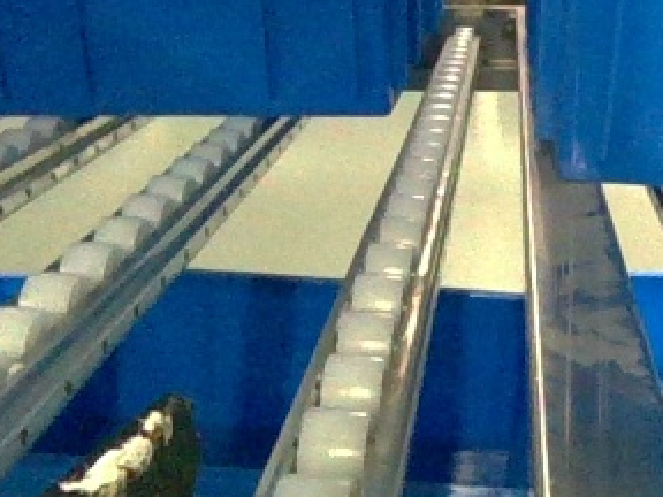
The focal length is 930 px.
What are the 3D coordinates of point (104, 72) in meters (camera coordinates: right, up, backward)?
(-0.162, 0.130, -0.714)

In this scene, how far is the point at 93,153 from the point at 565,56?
44.9cm

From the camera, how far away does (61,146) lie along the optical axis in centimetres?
72.5

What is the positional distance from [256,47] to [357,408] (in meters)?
0.412

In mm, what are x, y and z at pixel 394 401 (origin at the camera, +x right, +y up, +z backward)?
(24, -57, -351)

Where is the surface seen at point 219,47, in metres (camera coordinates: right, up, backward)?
(-0.078, 0.147, -0.693)

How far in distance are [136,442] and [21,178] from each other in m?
0.618

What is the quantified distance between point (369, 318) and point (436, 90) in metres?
0.421

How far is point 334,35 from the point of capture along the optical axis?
2.218 ft

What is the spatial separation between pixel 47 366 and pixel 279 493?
0.521ft

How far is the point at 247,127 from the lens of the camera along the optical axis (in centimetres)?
70.2

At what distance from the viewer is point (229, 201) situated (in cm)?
63.6

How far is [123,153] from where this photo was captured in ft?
2.712

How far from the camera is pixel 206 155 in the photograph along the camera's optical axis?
64.4 centimetres

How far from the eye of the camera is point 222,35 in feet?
2.260

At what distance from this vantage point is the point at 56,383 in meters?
0.406

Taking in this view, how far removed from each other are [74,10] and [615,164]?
427mm

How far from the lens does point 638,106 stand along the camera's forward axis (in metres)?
0.424
